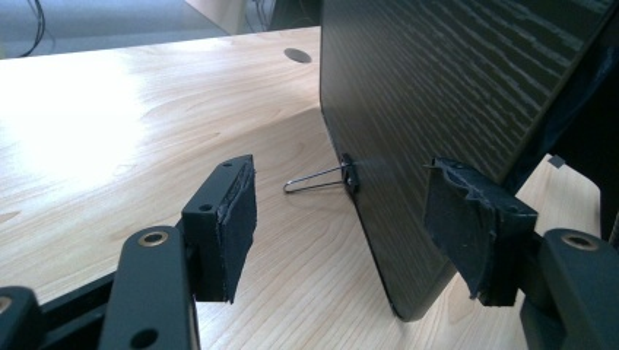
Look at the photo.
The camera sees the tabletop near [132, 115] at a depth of 12.4 inches.
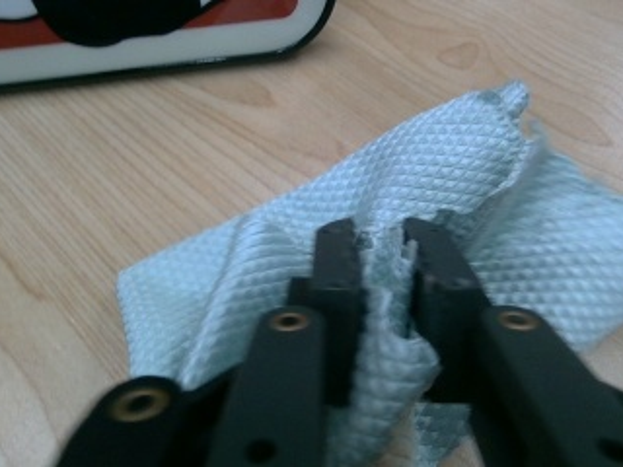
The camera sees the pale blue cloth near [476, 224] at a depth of 3.7 inches.
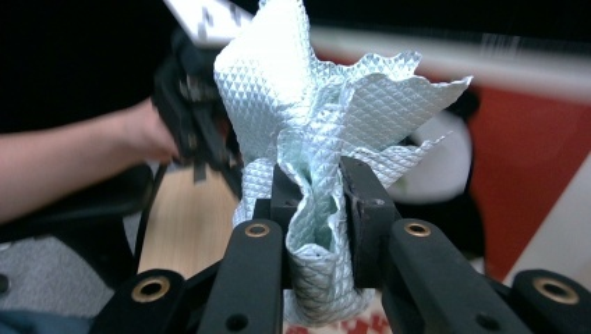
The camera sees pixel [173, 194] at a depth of 18.9 inches.
